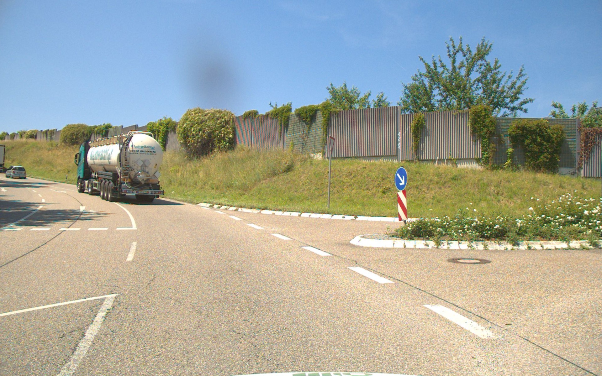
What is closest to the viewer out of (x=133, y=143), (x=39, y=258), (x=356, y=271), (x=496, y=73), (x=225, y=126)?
(x=356, y=271)

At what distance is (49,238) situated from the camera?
42.2ft

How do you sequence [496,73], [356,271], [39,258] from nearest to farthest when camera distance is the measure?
[356,271], [39,258], [496,73]

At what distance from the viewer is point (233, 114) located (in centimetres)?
4452

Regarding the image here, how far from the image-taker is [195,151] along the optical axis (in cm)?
4460

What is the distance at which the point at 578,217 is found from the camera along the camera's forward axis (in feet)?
44.3

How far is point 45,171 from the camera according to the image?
235ft

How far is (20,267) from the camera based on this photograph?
8.91 metres

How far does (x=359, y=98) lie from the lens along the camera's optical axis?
41478 mm

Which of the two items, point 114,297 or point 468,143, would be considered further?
point 468,143

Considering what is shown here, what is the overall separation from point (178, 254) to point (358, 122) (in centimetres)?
2287

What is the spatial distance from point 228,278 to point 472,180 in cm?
2074

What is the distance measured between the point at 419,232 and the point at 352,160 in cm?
1790

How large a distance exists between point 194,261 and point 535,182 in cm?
2144

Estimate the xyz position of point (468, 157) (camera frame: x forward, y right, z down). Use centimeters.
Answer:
(2858, 917, -149)

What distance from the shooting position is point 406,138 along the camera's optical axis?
3038 cm

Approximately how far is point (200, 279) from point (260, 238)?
547cm

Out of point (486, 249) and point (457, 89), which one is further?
point (457, 89)

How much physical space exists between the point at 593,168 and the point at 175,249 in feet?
81.8

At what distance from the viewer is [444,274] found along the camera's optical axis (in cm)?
840

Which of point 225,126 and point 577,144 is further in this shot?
point 225,126

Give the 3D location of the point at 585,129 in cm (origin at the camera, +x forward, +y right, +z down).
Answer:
(2777, 1536, -291)

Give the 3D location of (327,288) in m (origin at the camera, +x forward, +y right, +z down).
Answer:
(7.47, 0.32, 1.45)
